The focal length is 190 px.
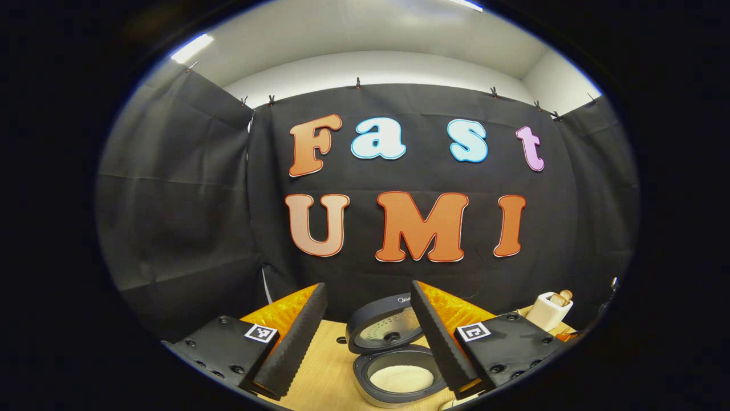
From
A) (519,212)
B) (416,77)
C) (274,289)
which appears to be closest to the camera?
(519,212)

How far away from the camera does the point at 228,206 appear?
2.216 ft

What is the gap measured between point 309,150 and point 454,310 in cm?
82.1

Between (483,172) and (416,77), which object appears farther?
(416,77)

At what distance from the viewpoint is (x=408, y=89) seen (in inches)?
27.09

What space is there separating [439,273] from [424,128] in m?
0.679

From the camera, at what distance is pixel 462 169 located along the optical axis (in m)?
0.640

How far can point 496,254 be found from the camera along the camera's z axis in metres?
0.607

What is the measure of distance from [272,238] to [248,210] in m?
0.215

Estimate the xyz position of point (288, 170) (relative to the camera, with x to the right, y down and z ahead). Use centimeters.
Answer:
(-35.9, -19.8, 78.6)

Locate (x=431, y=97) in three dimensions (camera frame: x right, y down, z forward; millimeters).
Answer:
(311, -586, 670)

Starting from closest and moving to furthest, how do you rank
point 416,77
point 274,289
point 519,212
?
point 519,212 → point 416,77 → point 274,289

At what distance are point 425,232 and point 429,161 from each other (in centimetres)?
31.3

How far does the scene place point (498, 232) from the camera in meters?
0.609

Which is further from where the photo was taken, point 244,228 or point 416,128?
point 244,228

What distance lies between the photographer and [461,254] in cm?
63.1

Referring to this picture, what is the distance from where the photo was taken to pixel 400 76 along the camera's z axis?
70.7cm

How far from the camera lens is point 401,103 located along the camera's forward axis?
0.694 m

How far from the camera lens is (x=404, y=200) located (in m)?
0.665

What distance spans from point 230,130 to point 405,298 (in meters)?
1.067

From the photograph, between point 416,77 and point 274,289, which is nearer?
point 416,77

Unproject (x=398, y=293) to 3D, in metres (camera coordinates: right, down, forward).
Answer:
(0.140, 0.412, 0.681)

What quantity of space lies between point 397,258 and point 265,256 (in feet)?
2.192
